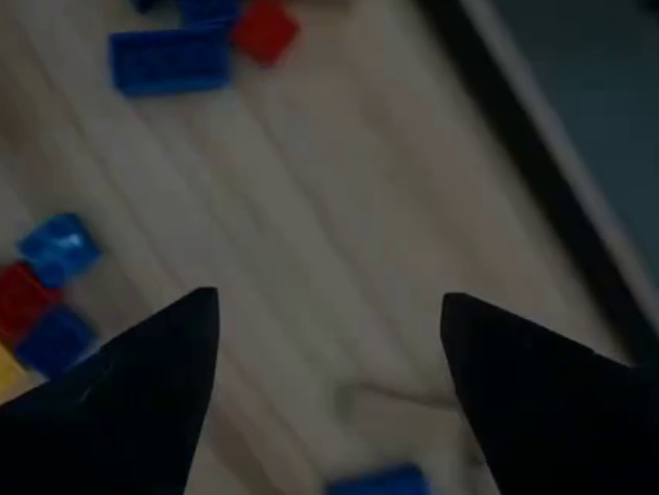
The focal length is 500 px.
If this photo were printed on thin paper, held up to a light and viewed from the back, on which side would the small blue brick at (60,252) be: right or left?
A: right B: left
A
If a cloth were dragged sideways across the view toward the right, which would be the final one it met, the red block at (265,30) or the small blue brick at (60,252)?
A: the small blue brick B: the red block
B
